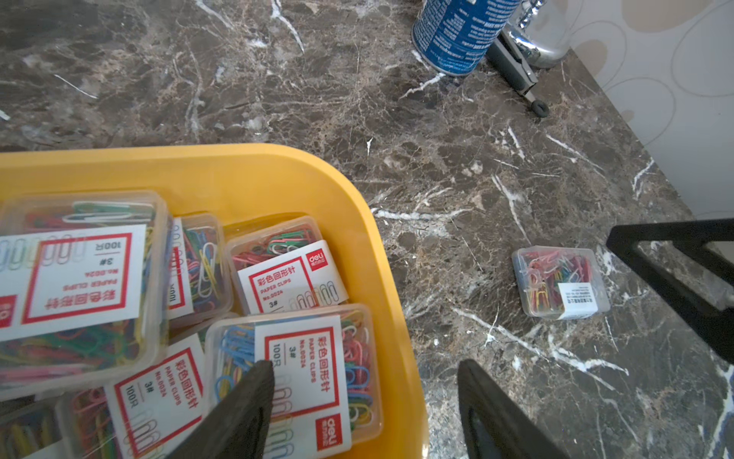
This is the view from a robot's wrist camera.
> Depth of the point at column 171, row 443 from the viewer (cm)?
roughly 10.6 cm
> need distance the point at column 250, row 318 to the point at column 300, row 428
Answer in cm.
roughly 4.5 cm
> Find the distance between the point at column 442, row 120 and the camera. Answer in cm.
roughly 25.9 cm
> Guess how far the point at column 153, row 274 is from the lens. Answer in cm.
roughly 10.4 cm
> Which of these two is further from the camera: the point at column 663, row 87, the point at column 250, row 318?
the point at column 663, row 87
